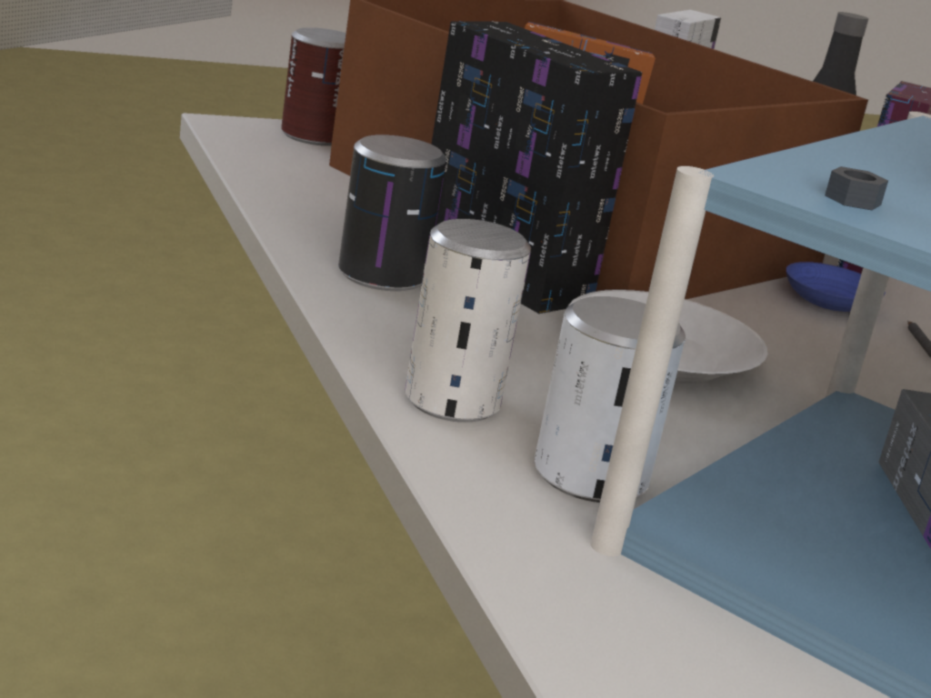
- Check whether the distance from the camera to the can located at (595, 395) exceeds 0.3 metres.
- Yep.
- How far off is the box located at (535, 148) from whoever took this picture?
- 1.095 metres.
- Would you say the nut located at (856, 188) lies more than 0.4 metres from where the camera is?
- Yep.
